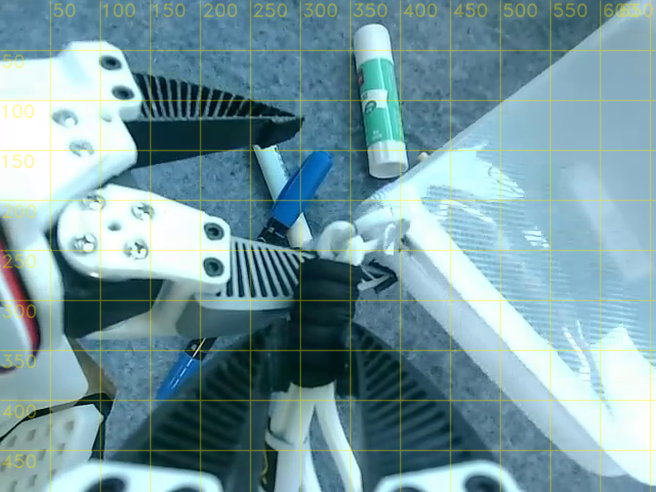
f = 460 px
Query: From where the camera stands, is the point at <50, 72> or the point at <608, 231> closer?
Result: point at <50, 72>
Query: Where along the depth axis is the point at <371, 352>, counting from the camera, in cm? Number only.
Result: 11.3
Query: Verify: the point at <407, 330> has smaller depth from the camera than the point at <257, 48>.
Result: Yes.
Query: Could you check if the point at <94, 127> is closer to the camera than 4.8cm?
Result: No.
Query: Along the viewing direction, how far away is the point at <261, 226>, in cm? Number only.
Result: 24.1
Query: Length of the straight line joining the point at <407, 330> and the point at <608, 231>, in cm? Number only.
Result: 10.7
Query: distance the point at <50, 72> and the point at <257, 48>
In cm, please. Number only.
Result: 17.0
